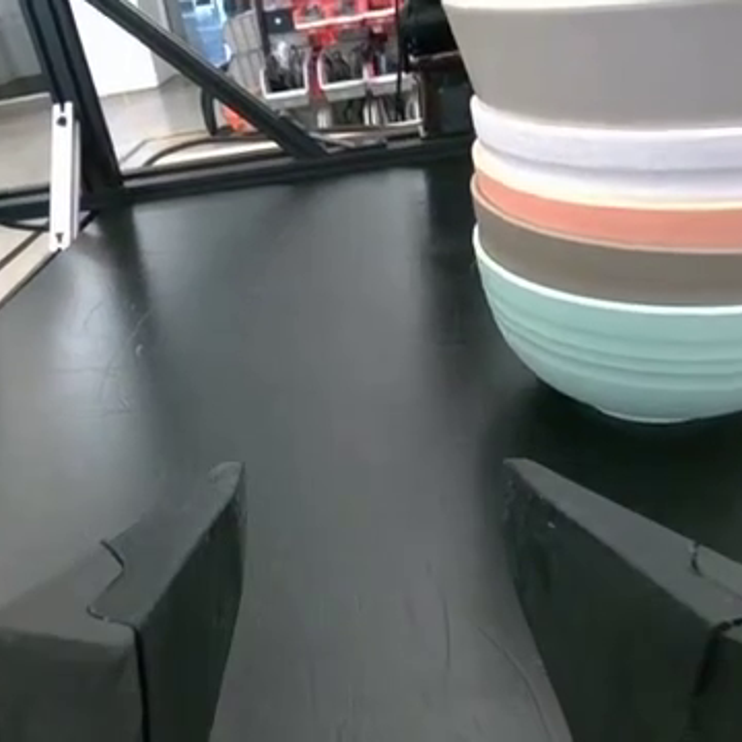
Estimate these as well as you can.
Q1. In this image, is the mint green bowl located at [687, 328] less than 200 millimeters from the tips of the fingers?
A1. yep

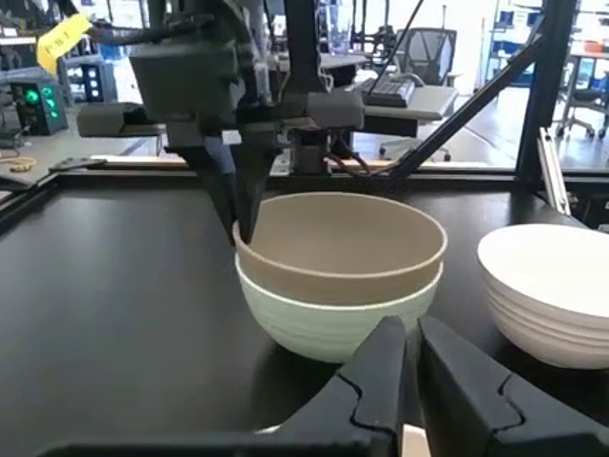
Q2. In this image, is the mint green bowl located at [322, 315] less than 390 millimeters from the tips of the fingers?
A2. yep

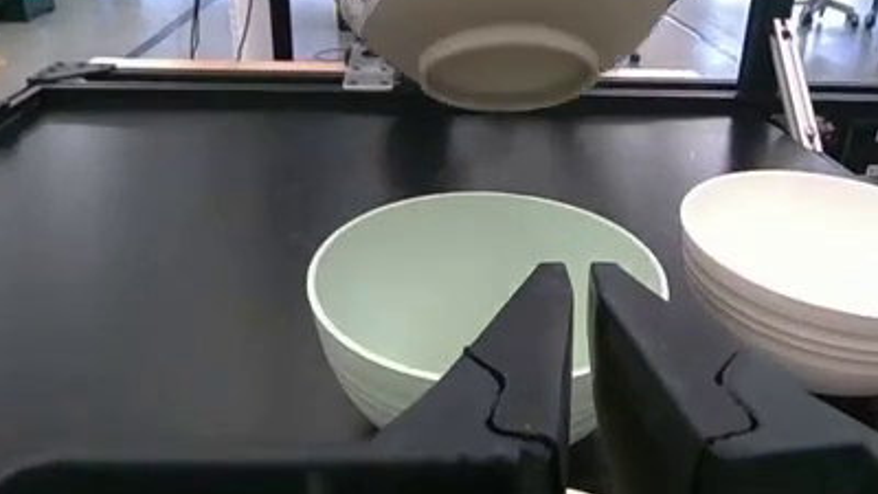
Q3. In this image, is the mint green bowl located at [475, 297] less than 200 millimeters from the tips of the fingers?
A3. nope

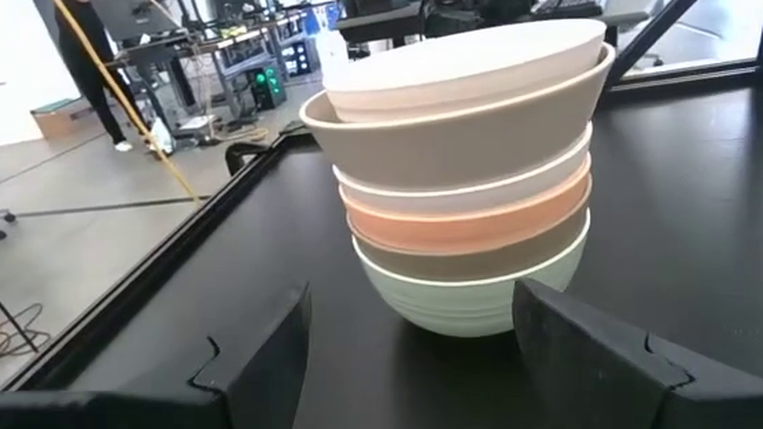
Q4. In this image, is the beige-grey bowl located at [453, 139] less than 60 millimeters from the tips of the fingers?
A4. nope

